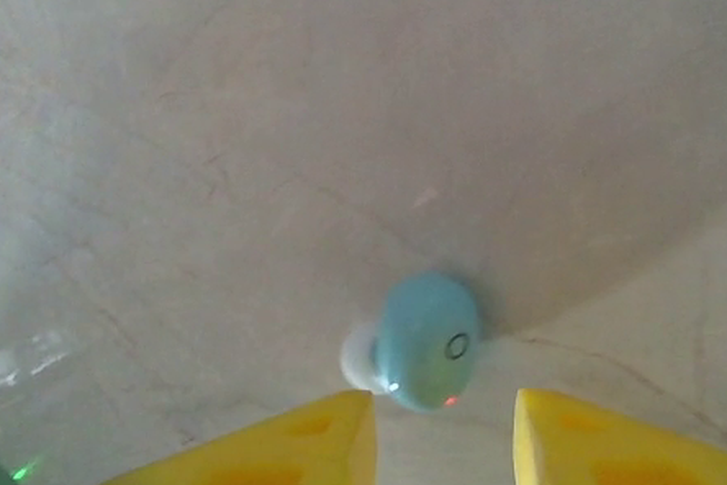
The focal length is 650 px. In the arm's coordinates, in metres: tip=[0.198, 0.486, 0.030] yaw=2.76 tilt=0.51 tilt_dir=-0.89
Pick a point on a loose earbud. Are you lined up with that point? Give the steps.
Loose earbud: at (428, 339)
Where the gripper would land: (468, 392)
Error right in the image ≈ -0.005 m
Error up in the image ≈ 0.010 m
Image right, in the arm's axes = (cos(yaw), sin(yaw)) = (cos(2.76), sin(2.76)) = (-0.928, 0.372)
Image up, in the arm's axes = (-sin(yaw), cos(yaw)) = (-0.372, -0.928)
Move = error right × image right + error up × image up = -0.005 × (-0.928, 0.372) + 0.010 × (-0.372, -0.928) = (0.001, -0.011) m
New position = tip + move = (0.198, 0.486) + (0.001, -0.011) = (0.199, 0.475) m
Length of the move = √(0.001² + (-0.011)²) = 0.011 m
Lined up (within 0.02 m)? 0.011 < 0.02, so yes
